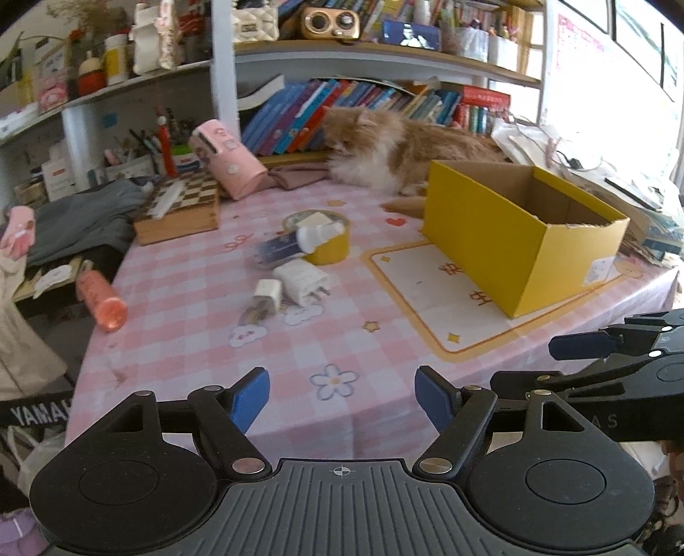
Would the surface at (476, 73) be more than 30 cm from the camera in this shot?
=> Yes.
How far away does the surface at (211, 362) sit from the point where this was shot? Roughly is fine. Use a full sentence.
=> Relative to the camera, the surface at (211, 362) sits at a depth of 27 cm.
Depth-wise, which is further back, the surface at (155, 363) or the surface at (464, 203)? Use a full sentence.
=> In terms of distance to the camera, between the surface at (155, 363) and the surface at (464, 203) the larger belongs to the surface at (464, 203).
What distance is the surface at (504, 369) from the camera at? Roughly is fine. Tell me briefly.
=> The depth of the surface at (504, 369) is 28 cm.
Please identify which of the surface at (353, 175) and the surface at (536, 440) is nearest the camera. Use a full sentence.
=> Between the surface at (353, 175) and the surface at (536, 440), the one that comes first in depth is the surface at (536, 440).
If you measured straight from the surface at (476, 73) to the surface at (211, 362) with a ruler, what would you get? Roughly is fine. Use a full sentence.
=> The real-world distance between the surface at (476, 73) and the surface at (211, 362) is approximately 102 cm.
